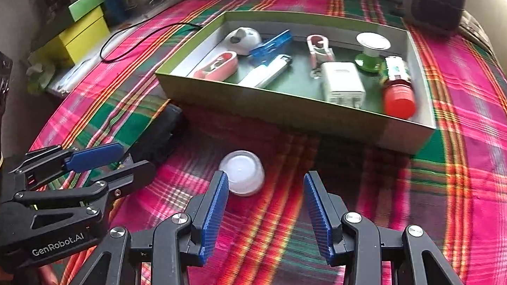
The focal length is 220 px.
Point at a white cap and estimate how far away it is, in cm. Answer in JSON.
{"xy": [243, 174], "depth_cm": 13.3}
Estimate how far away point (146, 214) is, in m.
0.135
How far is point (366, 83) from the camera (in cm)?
19.3
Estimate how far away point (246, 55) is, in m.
0.241
